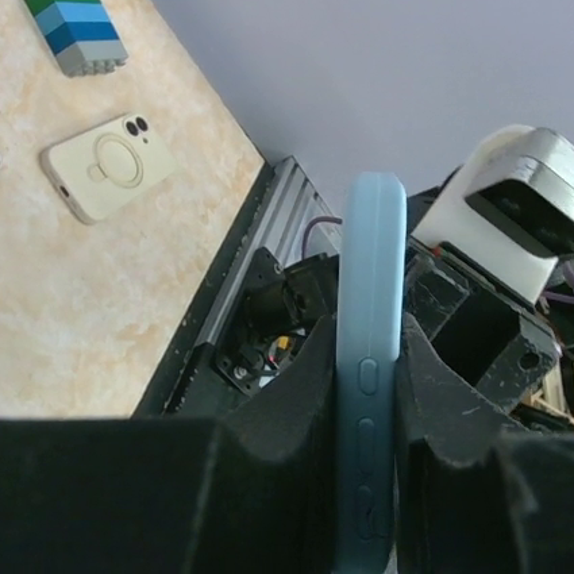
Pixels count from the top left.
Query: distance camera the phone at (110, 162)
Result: about 56.0 centimeters
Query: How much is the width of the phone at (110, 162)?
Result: about 7.4 centimeters
